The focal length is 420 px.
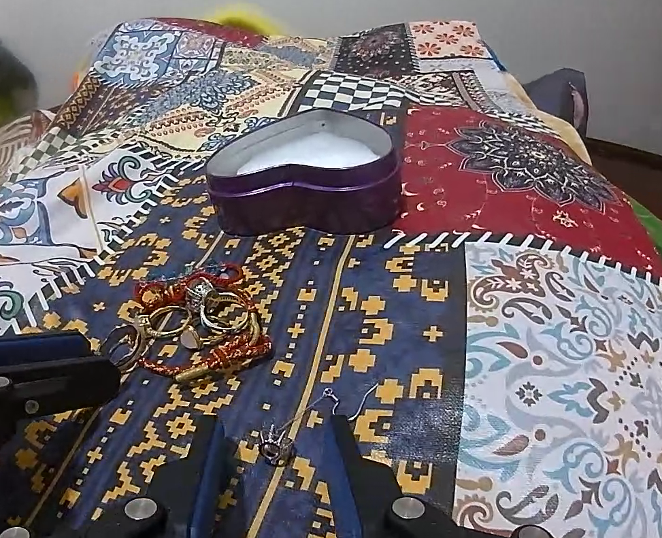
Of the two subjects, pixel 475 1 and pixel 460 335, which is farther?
pixel 475 1

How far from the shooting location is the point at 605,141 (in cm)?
148.2

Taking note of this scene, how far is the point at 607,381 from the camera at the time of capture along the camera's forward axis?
116 mm

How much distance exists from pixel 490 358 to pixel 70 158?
1.110 feet

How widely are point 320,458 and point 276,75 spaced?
0.37 metres

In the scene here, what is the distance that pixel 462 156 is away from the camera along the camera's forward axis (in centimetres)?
24.8

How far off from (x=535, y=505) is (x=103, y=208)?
0.28 m

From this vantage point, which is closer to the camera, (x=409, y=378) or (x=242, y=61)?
(x=409, y=378)

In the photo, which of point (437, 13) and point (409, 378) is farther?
point (437, 13)

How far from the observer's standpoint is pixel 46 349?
129 mm

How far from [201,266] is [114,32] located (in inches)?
25.67

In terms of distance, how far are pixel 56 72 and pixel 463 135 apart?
68.09 inches

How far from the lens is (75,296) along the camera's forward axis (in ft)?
0.58

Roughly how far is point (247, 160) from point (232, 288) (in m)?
0.09

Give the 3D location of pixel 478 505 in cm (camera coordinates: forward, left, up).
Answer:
(9.6, -4.3, -6.2)

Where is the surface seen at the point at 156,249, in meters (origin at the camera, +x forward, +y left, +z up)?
(0.208, 0.091, 0.012)

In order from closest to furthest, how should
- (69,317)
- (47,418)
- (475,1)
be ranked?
(47,418)
(69,317)
(475,1)

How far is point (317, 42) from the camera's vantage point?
29.36 inches

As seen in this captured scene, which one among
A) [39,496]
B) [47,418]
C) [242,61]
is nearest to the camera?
[39,496]

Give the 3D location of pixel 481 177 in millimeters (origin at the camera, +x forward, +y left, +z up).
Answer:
(227, -87, 54)

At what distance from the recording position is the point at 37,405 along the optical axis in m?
0.10

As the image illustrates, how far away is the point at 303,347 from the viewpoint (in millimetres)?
151

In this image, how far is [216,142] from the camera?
0.30 meters
